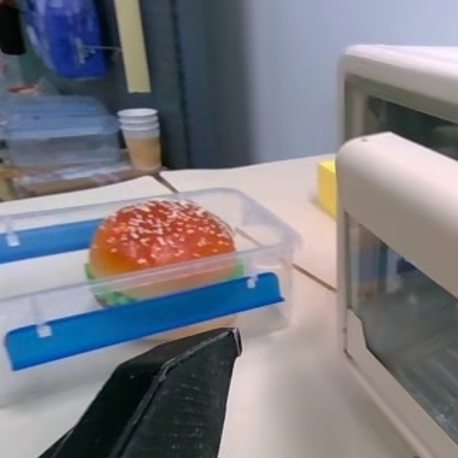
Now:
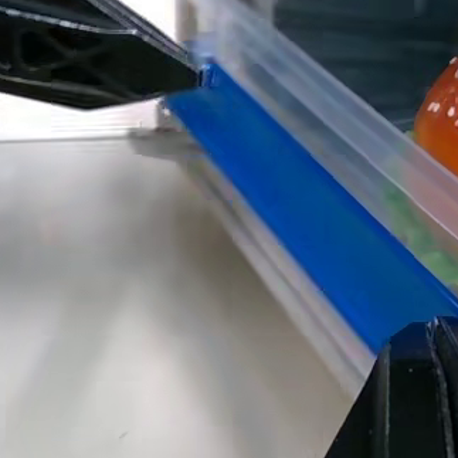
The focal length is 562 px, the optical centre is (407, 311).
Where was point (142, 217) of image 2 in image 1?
[326, 406]
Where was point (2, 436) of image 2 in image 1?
out of view
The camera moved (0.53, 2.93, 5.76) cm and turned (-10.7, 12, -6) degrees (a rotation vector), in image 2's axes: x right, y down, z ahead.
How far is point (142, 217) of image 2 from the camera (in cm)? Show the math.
Match in image 1: (326, 406)
Lens distortion: small
With the camera's turn undone = (326, 406) rotated by (10.7, -12, 6) degrees = (197, 287)
Parallax in y = 287 - 217 = 70 px
Pixels from centre = 287 - 311 = -24 px
Depth = (focal length × move down - pixels from centre × move ahead) / parallax = (562 × 2.93 - (-24) × 5.76) / 70 = (1646.66 - (-138.24)) / 70 = 1784.9 / 70 = 25.5 cm
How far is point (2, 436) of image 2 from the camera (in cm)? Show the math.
Match in image 1: out of view, so can't triangulate
Depth by eye ≈ 16.2 cm
